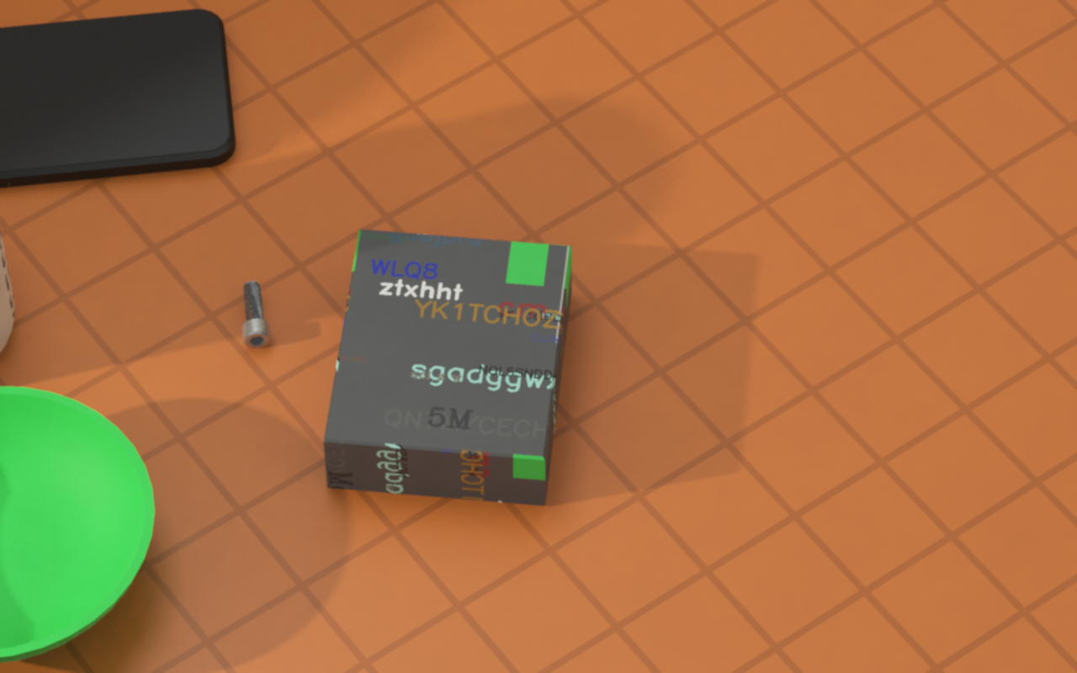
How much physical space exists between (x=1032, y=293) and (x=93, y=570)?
331 millimetres

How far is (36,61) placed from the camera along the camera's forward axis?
134.6cm

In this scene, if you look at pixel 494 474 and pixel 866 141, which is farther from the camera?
pixel 866 141

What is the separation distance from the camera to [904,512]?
4.066 ft

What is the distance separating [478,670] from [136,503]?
0.399 ft

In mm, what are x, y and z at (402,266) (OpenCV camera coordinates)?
(-45, -23, 1266)

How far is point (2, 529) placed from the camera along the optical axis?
4.041 feet

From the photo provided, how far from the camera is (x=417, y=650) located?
3.965ft

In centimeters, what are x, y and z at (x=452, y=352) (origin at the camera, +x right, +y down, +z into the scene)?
(-2.8, 0.5, 124.5)

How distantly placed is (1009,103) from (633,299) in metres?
0.159

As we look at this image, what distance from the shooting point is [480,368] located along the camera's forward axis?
124.1 cm

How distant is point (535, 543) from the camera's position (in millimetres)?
1233

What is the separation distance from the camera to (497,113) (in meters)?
1.342

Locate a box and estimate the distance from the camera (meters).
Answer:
(449,368), 1.241 meters

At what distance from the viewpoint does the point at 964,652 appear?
1207mm

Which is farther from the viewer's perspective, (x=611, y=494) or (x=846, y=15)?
(x=846, y=15)

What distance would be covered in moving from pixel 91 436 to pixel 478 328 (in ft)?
0.429
